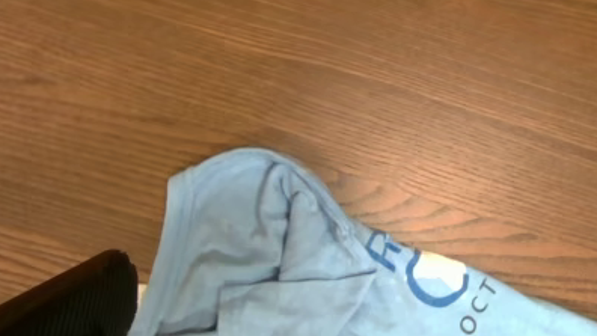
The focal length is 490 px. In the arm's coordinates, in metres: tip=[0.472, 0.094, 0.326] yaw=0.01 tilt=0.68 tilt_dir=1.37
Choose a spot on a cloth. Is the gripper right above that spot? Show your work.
Cloth: pixel (290, 293)
Spot straight below the gripper: (304, 221)
Gap right in the image ≈ -0.010 m
Gap up in the image ≈ -0.057 m
Image right, in the arm's axes = (cos(yaw), sin(yaw)) = (cos(0.01), sin(0.01)) = (1.000, 0.010)
Image up, in the arm's axes = (-sin(yaw), cos(yaw)) = (-0.010, 1.000)
Move = gap right * image right + gap up * image up = -0.010 * (1.000, 0.010) + (-0.057) * (-0.010, 1.000) = (-0.009, -0.057) m
Goal = tip + move = (0.472, 0.094) + (-0.009, -0.057) = (0.463, 0.037) m
Length of the move = sqrt((-0.009)^2 + (-0.057)^2) = 0.058 m
Lined up (within 0.02 m)? 0.058 >= 0.02, so no
